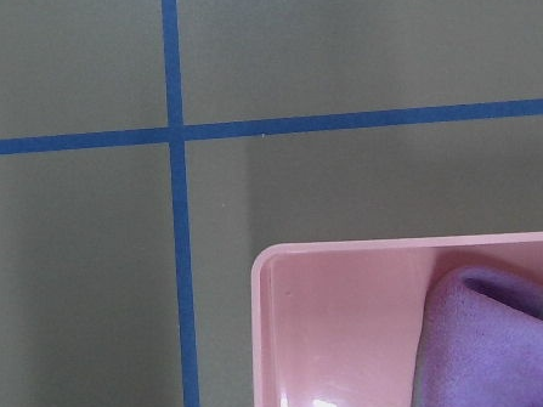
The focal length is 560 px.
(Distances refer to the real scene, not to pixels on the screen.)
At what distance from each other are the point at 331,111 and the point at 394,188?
65 mm

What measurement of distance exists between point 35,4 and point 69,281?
0.614ft

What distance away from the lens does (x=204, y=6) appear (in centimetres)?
36.9

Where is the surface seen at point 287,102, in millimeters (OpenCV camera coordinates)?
(10, -66, 369)

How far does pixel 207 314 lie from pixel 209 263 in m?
0.03

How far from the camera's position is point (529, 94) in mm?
375

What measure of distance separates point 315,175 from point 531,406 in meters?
0.19

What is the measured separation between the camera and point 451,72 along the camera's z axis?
1.225ft

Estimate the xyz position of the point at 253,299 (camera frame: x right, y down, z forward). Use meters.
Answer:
(-0.009, 0.045, 0.268)

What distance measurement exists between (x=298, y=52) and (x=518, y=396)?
0.25m

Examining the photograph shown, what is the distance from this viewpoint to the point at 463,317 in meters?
0.33

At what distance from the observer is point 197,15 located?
0.37 metres

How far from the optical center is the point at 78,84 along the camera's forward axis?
0.36 meters

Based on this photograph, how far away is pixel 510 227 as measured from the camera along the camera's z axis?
37.5 cm

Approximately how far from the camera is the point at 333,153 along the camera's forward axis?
0.37 m

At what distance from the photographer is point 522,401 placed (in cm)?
34.3

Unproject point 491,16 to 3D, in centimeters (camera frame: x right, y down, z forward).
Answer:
(14.4, -12.3, 37.5)

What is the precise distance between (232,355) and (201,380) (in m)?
0.03
